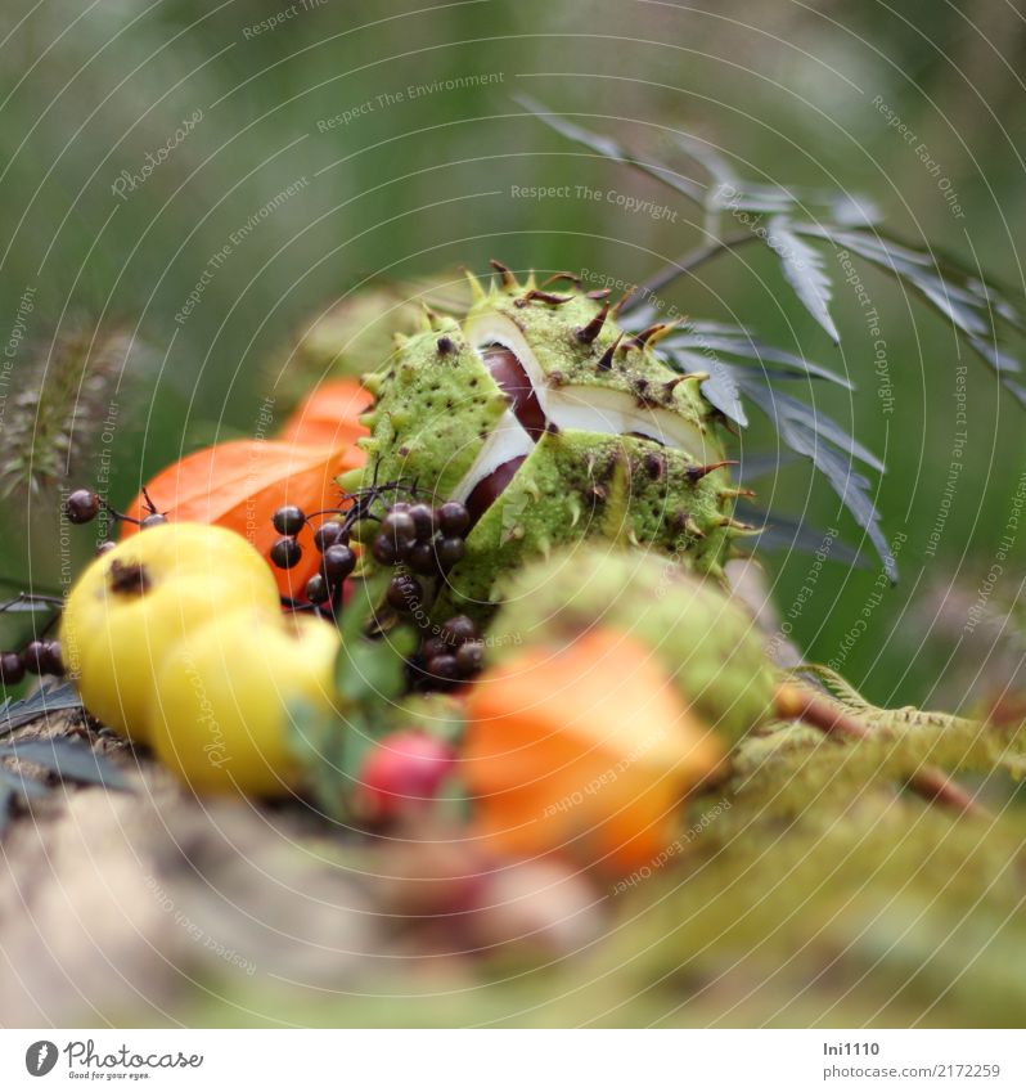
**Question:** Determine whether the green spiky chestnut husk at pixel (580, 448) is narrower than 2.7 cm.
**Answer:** No

